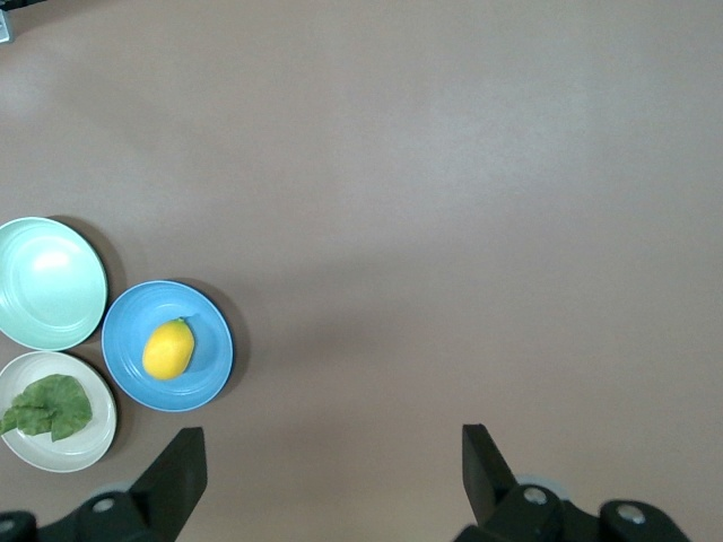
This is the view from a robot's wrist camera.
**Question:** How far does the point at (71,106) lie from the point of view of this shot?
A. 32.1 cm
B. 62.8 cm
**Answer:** B

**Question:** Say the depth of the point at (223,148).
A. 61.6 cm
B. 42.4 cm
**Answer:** A

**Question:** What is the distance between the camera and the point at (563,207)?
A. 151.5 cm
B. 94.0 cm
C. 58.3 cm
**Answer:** C

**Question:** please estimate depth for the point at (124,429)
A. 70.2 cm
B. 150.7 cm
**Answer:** A

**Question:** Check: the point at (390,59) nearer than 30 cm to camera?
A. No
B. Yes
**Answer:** A

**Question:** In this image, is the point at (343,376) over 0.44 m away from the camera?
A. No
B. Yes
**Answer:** B

